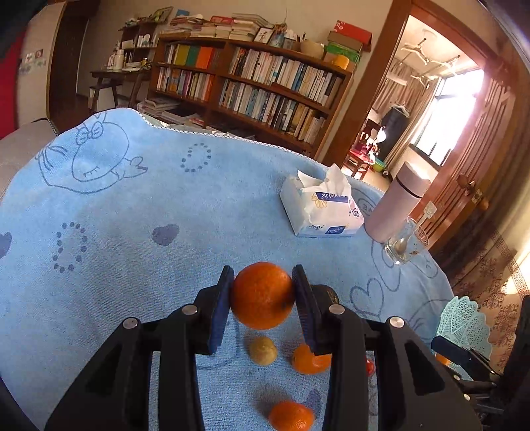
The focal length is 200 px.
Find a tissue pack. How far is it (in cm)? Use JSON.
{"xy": [317, 211], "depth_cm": 28.3}
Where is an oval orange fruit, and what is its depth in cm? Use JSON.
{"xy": [262, 293], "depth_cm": 9.8}
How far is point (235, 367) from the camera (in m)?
0.151
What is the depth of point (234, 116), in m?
1.257
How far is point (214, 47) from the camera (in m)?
1.081
